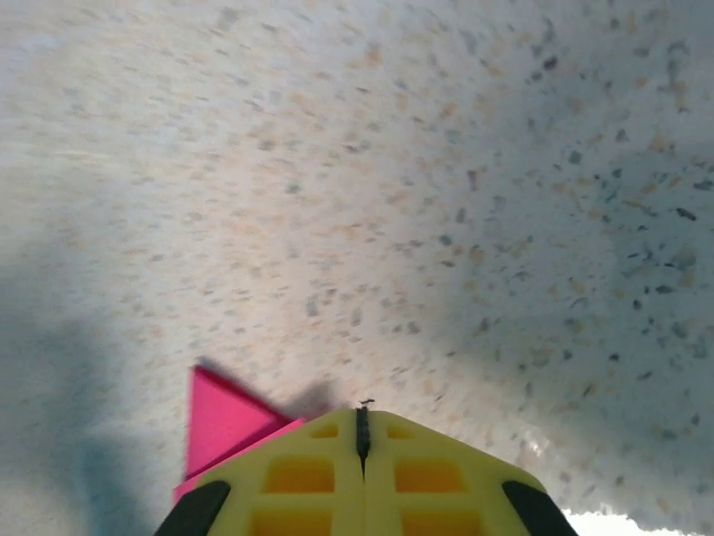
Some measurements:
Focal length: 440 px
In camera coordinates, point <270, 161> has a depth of 136 mm.
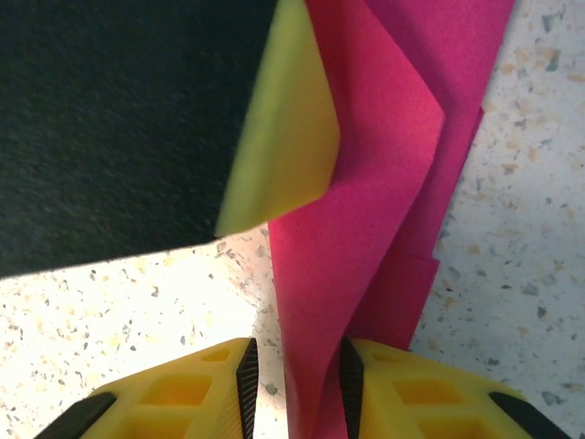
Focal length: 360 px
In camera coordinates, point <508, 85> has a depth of 82 mm.
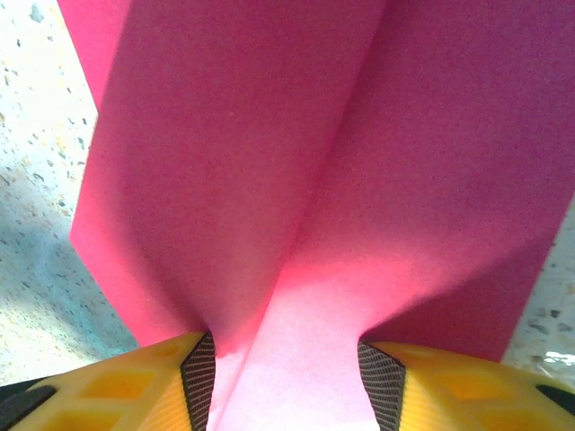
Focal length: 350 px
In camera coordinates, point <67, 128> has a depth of 94 mm.
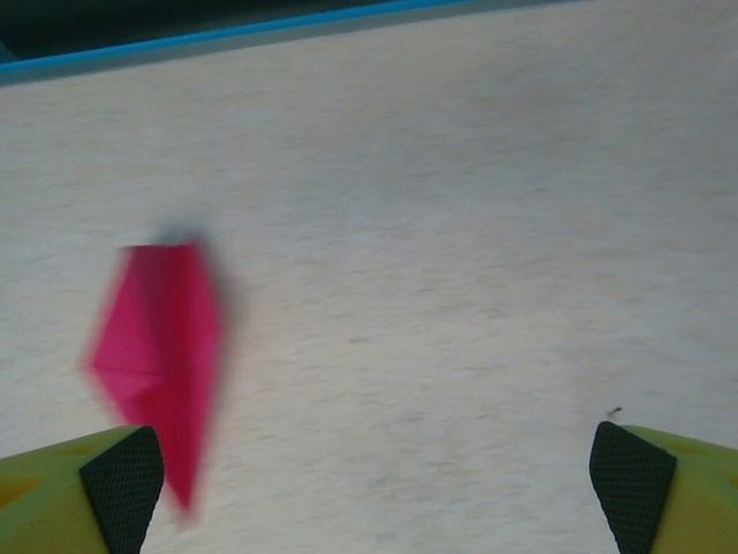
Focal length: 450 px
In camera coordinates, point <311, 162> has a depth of 375 mm.
